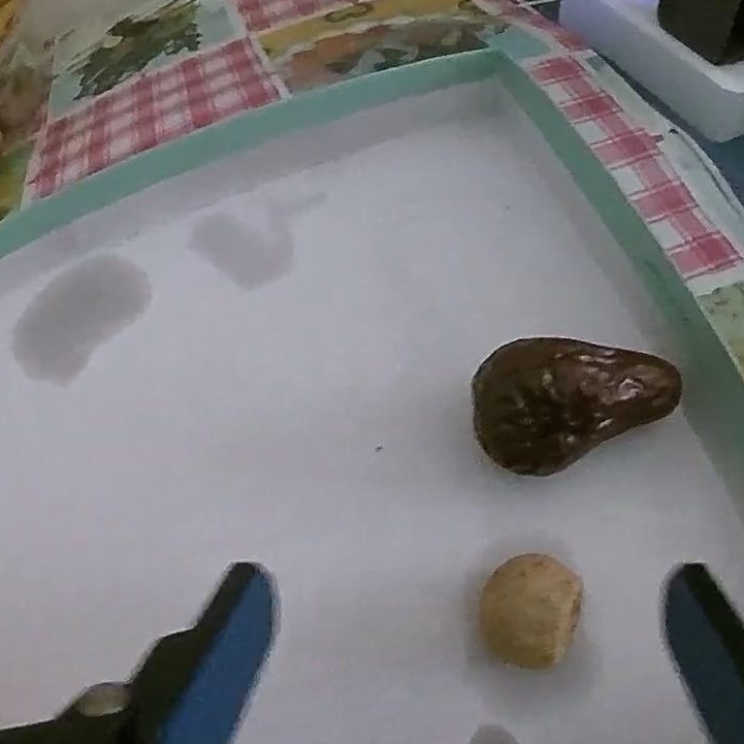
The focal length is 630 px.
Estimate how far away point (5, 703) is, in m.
0.137
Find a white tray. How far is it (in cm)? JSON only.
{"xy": [292, 287], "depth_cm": 19.4}
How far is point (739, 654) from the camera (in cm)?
7.9
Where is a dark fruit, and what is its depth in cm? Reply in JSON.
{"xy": [550, 398], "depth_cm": 14.6}
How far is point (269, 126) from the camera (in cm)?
19.8
